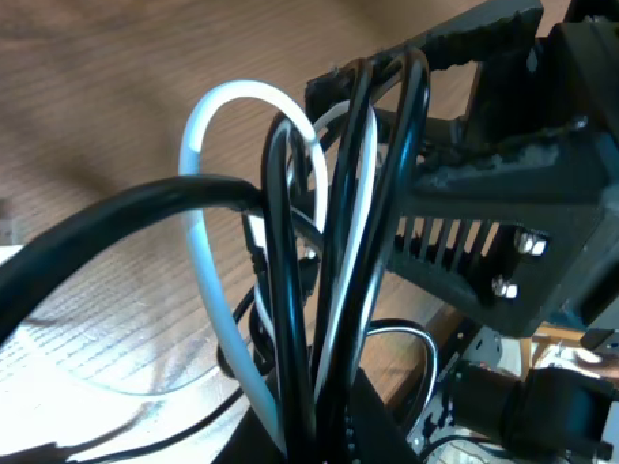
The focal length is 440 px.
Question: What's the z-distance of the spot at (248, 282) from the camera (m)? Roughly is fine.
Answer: about 0.30 metres

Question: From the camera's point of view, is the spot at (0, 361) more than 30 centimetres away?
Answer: no

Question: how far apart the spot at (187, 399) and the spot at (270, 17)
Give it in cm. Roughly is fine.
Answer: about 26 centimetres

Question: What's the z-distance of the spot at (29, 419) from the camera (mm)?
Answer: about 220 millimetres

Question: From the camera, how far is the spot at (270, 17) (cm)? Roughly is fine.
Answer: about 30 centimetres

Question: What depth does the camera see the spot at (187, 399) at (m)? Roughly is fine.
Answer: about 0.28 metres

